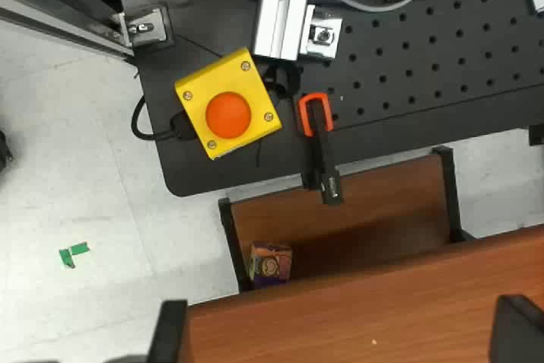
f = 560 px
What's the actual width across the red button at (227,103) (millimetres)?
~43mm
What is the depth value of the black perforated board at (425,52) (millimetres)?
~524mm
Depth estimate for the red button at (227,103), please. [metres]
~0.51m
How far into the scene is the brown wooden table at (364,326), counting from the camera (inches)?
~22in
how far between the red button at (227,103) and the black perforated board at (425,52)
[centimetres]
~19cm
